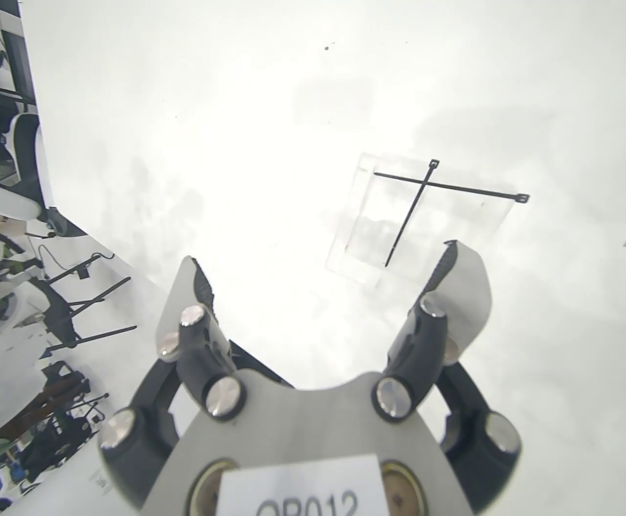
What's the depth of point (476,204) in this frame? 159 mm.
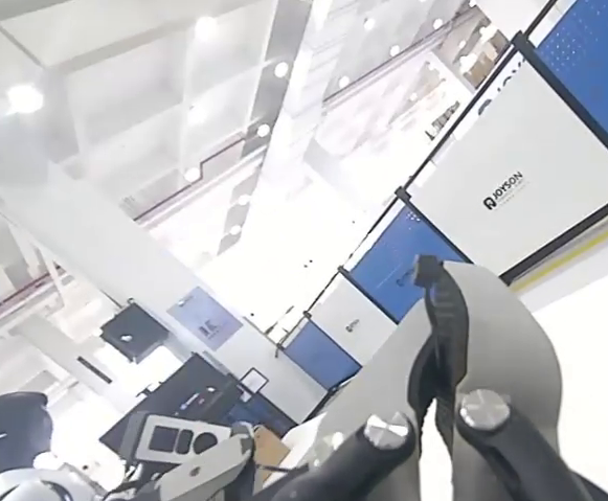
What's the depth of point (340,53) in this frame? 7319 mm.
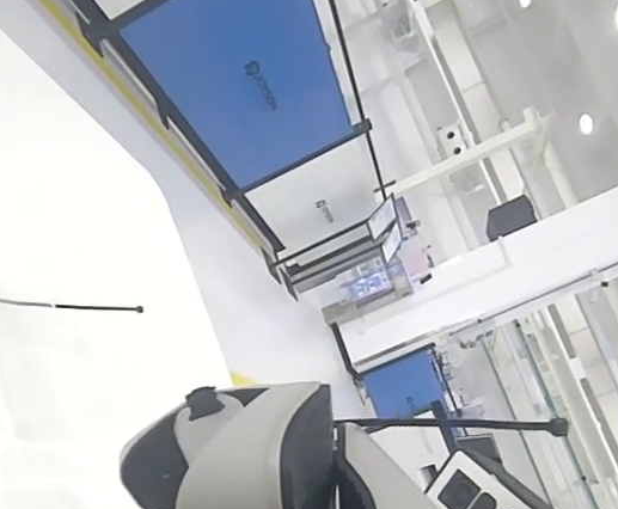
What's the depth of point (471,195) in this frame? 5333 mm.
